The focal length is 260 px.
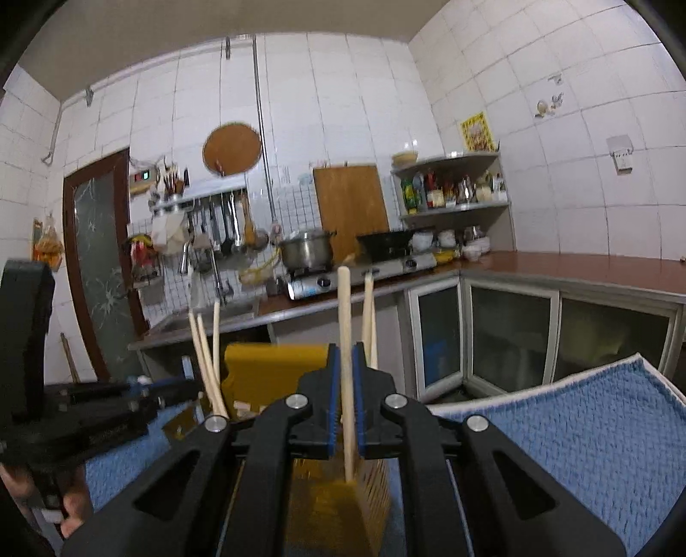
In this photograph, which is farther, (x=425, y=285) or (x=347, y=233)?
(x=347, y=233)

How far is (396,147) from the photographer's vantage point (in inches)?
66.12

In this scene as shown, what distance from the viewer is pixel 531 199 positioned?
47.49 inches

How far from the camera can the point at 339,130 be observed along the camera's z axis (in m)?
1.544

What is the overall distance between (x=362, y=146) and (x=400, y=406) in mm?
1799

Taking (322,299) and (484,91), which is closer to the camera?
(322,299)

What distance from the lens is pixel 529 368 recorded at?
87.5 cm

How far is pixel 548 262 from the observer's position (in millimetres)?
929

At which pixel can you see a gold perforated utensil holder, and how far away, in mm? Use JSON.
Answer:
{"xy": [266, 368], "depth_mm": 186}

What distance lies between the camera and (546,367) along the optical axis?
75.9 cm

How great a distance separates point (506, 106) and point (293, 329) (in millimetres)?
1737

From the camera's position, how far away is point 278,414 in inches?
2.90

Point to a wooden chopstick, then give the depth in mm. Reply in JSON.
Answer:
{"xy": [344, 309], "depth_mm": 139}

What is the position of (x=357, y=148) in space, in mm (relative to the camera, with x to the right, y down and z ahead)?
(92, -883, 1593)

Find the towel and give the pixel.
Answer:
[578, 428]

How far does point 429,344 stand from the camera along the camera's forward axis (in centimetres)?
120.0

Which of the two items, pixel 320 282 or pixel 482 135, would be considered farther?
pixel 482 135

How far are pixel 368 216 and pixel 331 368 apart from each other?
5.232 ft

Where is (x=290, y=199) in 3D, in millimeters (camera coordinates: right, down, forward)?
(-319, -489, 1489)

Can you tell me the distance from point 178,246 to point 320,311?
0.862 m
